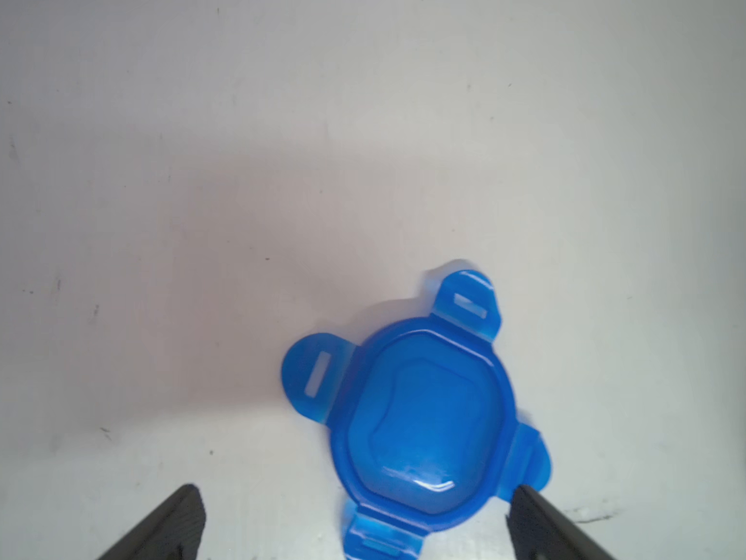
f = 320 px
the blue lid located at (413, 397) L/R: right
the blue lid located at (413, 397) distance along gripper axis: 0.05m
